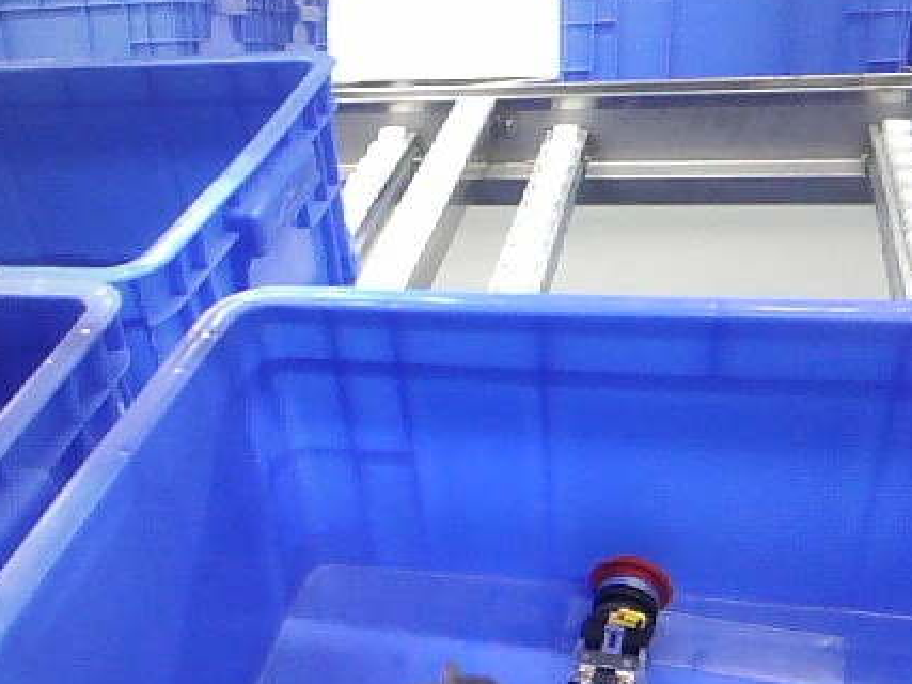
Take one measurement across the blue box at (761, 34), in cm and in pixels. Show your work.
Actual span ≈ 41.6 cm
Edges: (562, 34), (908, 34)
Span in pixels = 908 - 562 = 346 px
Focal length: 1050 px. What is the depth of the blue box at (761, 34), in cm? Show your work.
Distance from the camera = focal length × actual span / span in pixels = 1050 × 41.6 / 346 = 126.2 cm
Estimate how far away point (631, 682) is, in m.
0.439
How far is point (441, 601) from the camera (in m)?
0.527
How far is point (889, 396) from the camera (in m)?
0.418
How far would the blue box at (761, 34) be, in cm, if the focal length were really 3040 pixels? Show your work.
Distance from the camera = focal length × actual span / span in pixels = 3040 × 41.6 / 346 = 365.5 cm
